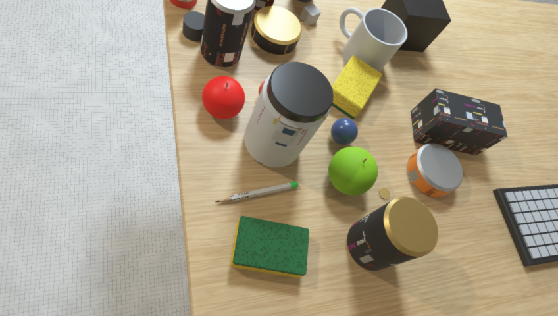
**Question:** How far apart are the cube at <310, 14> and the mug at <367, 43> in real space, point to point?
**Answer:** 12.7 centimetres

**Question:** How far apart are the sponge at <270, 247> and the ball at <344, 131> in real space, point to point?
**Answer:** 21.3 centimetres

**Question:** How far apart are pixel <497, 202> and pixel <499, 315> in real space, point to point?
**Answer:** 18.7 centimetres

